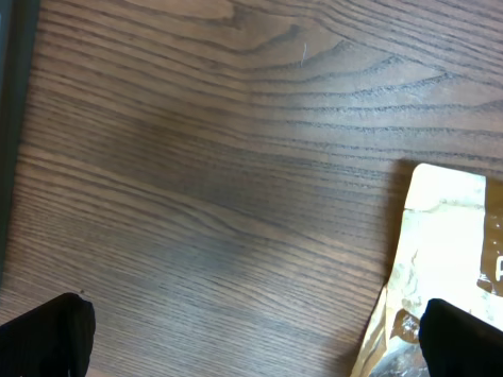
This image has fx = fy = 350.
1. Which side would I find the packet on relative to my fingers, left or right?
Right
